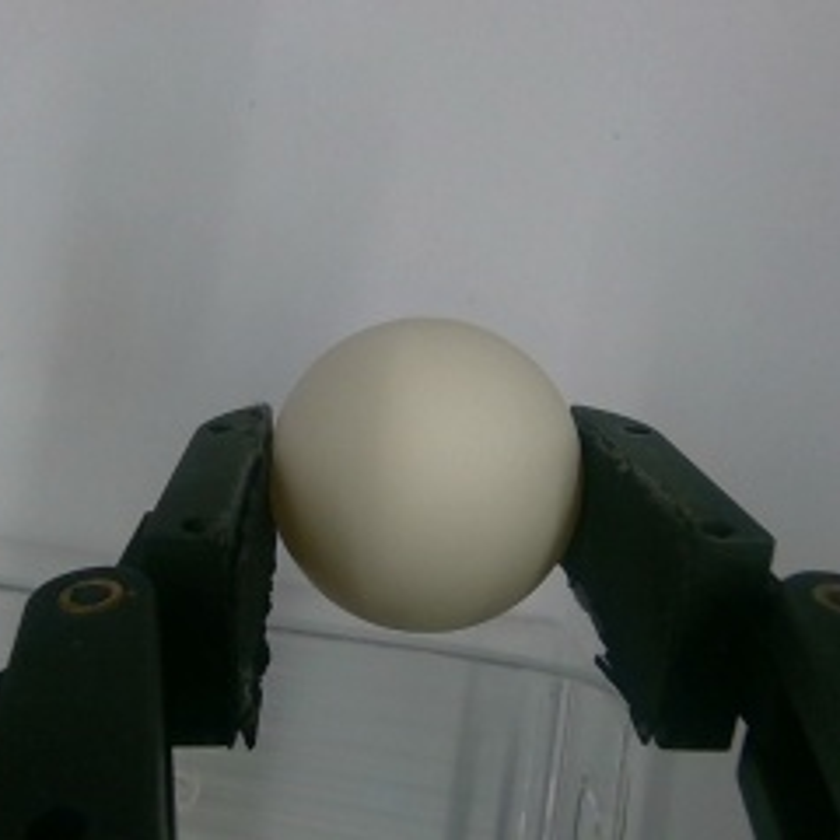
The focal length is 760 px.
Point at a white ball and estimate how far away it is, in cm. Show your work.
Pixel: (421, 446)
Edge pixels: (427, 320), (427, 628)
Apparent span = 628 - 320 = 308 px
Real span ≈ 3.4 cm
Depth = focal length × real span / apparent span = 760 × 3.4 / 308 = 8.4 cm
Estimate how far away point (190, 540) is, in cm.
6.5
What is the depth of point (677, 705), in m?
0.067
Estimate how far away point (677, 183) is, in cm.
25.4
